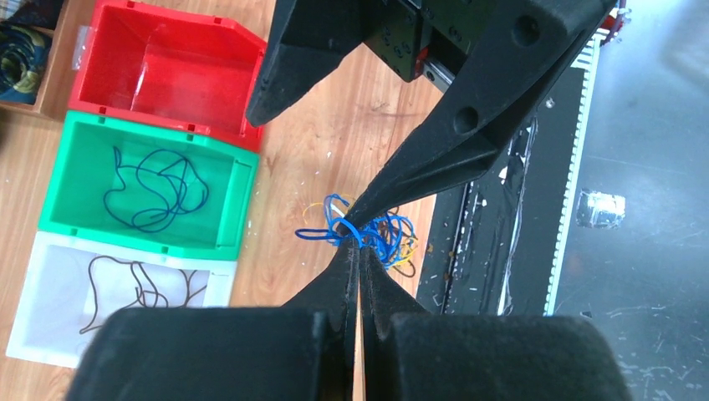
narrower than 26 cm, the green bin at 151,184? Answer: yes
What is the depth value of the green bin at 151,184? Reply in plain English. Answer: 42.4 cm from the camera.
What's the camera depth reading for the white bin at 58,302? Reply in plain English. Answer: Around 37.2 cm.
